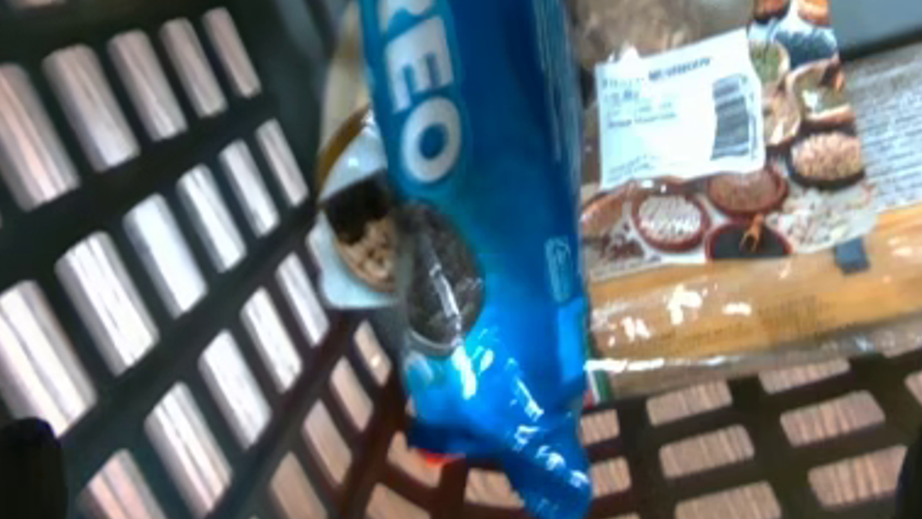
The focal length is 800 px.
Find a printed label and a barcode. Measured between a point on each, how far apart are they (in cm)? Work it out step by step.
Printed label: pixel (664, 91), depth ~ 20.5 cm
Barcode: pixel (735, 110), depth ~ 21.2 cm
Gap in the image plane ~ 2.1 cm
Depth gap = 21.2 - 20.5 = 0.7 cm
Distance = sqrt(gap in the image plane**2 + depth gap**2) = sqrt(2.1**2 + 0.7**2) = 2.2 cm
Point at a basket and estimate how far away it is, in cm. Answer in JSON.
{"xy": [13, 1], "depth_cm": 17.4}
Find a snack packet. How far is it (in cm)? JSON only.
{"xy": [469, 62], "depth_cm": 17.2}
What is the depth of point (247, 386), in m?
0.208
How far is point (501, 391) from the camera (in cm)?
18.2
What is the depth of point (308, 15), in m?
0.250
